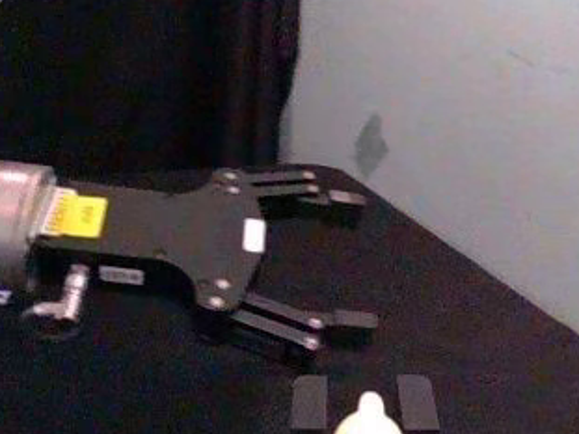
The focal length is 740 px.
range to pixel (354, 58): 813 millimetres
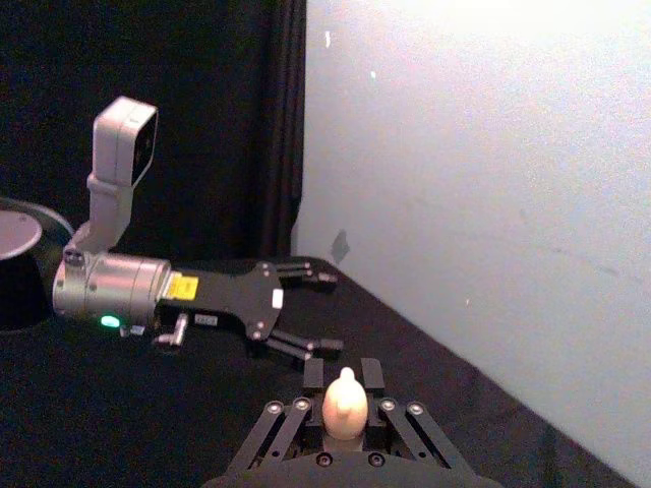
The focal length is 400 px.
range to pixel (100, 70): 780 millimetres
